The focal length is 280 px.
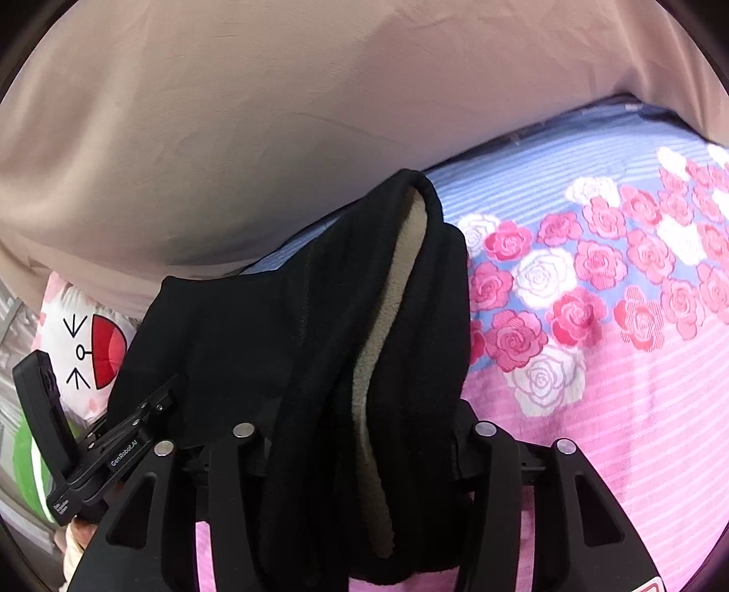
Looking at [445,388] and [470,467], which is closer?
[470,467]

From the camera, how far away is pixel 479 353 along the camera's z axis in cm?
11.4

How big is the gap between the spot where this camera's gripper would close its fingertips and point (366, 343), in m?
0.04

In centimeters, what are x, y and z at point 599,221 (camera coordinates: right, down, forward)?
(12.8, -4.6, 10.9)

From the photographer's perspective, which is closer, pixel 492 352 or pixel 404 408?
pixel 404 408

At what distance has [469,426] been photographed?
0.265 ft

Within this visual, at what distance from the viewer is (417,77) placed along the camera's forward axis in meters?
0.12

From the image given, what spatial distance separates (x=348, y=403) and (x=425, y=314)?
1.63 inches

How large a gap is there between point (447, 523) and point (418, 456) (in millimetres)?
24

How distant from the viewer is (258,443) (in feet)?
0.25

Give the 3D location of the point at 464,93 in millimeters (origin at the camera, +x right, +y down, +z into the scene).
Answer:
(65, -138, 136)

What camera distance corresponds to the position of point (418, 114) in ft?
0.50

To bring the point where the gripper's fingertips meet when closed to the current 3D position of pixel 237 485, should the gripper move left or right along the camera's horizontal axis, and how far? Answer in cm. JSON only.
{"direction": "left", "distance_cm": 3.2}

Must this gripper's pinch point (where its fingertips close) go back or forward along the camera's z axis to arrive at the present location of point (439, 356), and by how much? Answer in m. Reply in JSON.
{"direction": "back", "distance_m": 0.034}

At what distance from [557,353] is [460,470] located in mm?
64

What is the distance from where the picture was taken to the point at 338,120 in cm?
14.7

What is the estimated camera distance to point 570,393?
0.08m

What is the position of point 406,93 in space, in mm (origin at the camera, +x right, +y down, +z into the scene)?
(25, -129, 135)

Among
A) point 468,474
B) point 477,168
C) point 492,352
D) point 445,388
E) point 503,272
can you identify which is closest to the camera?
point 468,474

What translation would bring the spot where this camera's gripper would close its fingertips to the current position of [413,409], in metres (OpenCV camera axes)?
(0.013, -0.005, -0.049)

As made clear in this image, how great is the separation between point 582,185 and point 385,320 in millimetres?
157

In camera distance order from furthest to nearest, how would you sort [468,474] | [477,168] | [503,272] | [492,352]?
[477,168], [503,272], [492,352], [468,474]

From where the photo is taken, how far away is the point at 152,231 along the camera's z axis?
7.92 inches

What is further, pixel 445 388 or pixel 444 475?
pixel 445 388

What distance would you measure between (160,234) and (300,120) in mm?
173

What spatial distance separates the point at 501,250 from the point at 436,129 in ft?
0.33

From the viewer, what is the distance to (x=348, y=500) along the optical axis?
6.9cm
